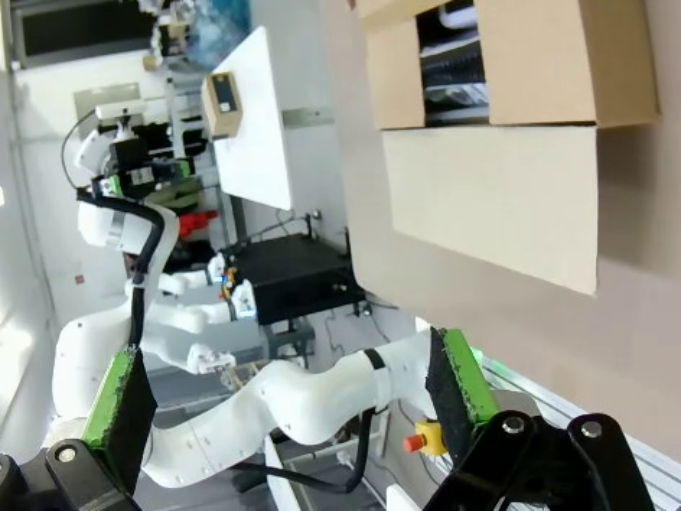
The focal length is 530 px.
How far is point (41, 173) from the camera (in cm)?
541.9
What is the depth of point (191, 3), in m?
4.338
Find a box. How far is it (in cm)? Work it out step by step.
Location: (222, 107)
Edge pixels: (216, 73), (227, 136)
Size in the image = √((227 − 216)² + (136 − 73)²) = 64 px
Physical size ≈ 24.9 cm
Distance = focal length × physical size / size in the image = 530 × 24.9 / 64 = 206.2 cm
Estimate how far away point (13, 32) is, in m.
4.979
